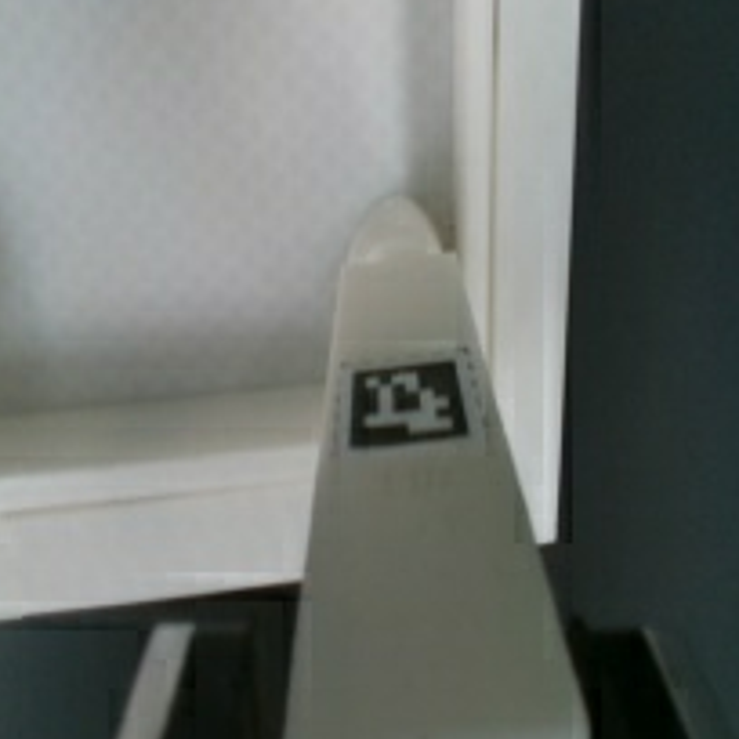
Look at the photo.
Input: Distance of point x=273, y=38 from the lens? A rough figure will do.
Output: Approx. 17 cm.
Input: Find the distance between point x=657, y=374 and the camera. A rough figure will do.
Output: Approx. 20 cm.
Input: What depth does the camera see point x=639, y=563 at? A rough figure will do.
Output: Approx. 22 cm.
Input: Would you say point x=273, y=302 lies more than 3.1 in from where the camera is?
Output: Yes.
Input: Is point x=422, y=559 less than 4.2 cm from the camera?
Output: No.
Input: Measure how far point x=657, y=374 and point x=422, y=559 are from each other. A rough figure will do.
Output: Approx. 16 cm.
